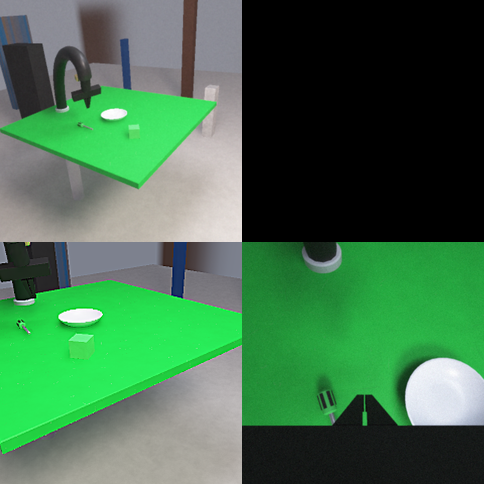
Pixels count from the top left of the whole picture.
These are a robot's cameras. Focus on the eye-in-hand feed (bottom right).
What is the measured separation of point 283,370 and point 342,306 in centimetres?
17.9

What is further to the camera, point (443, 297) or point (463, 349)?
point (443, 297)

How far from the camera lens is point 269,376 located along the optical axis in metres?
0.261

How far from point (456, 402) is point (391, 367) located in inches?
5.33

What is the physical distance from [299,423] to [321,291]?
276 millimetres

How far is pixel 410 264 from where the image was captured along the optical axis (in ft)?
1.198

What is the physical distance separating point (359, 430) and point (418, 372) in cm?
21.7

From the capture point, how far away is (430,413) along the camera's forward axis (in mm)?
263

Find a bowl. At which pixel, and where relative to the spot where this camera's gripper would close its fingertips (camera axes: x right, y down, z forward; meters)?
[449,395], offset (0.160, 0.022, 0.109)

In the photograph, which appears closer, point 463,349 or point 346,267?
point 463,349

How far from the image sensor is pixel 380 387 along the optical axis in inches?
10.74

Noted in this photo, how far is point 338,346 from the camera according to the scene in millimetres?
289

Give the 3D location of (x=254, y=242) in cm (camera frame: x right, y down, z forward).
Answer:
(-26.5, -29.3, 34.6)

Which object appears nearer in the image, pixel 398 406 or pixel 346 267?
pixel 398 406

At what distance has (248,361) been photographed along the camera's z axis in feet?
0.872

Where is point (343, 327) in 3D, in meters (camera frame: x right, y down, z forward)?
(-0.041, -0.074, 0.301)

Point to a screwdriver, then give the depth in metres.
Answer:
(328, 403), 0.233 metres

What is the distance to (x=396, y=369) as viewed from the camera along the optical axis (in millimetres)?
285

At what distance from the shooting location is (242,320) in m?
0.288
